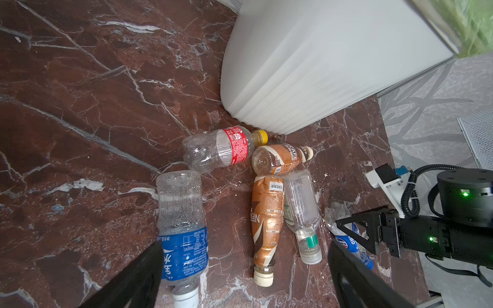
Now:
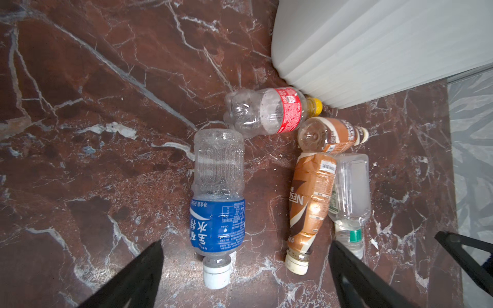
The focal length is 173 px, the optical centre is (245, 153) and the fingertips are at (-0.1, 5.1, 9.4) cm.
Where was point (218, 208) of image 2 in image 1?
[180, 239]
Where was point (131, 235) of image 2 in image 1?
[101, 281]
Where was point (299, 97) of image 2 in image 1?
[244, 133]
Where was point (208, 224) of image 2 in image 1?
[172, 255]
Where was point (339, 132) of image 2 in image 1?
[282, 156]
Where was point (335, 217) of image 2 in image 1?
[294, 228]
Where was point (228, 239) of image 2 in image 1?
[191, 265]
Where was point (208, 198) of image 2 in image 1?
[170, 232]
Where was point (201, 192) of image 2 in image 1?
[165, 228]
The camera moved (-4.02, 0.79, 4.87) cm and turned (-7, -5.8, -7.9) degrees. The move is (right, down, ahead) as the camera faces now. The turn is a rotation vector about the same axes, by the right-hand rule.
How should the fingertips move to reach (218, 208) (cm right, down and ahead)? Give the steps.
Same point in image 1: (180, 239)
Lens distortion: small
Corrected for the turn = (180, 239) rotated by (7, 5.8, 7.9) degrees = (193, 204)
Shift in x = 193 − 218 = -25 px
Pixels from centre = 193 − 245 = -52 px
Depth = (focal length × move right − pixels from centre × move ahead) ÷ shift = (173 × (-4.02) − (-52) × 4.87) ÷ (-25) = (-695.46 − (-253.24)) ÷ (-25) = -442.22 ÷ (-25) = 17.7 cm
Right of the camera ≈ -2.8 cm
Down from the camera ≈ 5.2 cm
Offset = (right, down, depth) − fingertips = (-2.8, 5.2, 17.7) − (-0.1, 5.1, 9.4) = (-2.7, 0.1, 8.3) cm
Between the fingers? no
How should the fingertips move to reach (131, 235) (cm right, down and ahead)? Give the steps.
Same point in image 1: (101, 281)
Lens distortion: small
Corrected for the turn = (101, 281) rotated by (7, 5.8, 7.9) degrees = (124, 227)
Shift in y = 227 − 235 = -8 px, too small to triangulate
Depth by eye ≈ 19.6 cm
Right of the camera ≈ -13.0 cm
Down from the camera ≈ 8.7 cm
Offset = (right, down, depth) − fingertips = (-13.0, 8.7, 19.6) − (-0.1, 5.1, 9.4) = (-12.9, 3.6, 10.2) cm
Between the fingers? no
